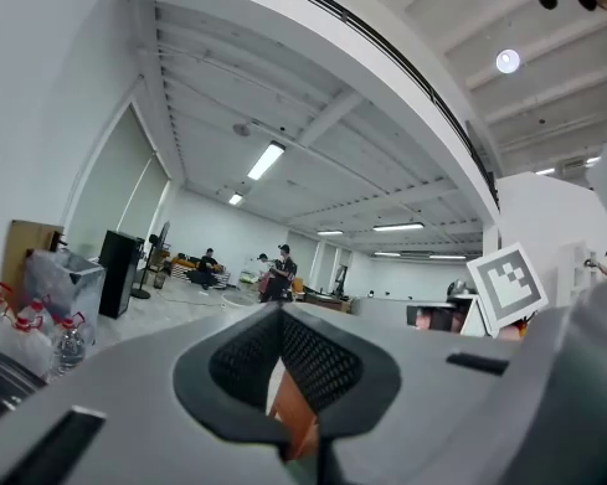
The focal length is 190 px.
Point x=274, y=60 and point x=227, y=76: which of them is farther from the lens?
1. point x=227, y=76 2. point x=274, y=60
1
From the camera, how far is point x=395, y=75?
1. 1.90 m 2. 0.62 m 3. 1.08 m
3
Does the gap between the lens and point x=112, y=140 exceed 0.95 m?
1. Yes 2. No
1
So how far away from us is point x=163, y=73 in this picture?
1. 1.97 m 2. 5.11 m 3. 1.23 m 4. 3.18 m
3
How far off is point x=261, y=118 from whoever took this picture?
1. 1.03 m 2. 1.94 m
2
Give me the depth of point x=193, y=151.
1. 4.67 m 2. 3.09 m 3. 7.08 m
2
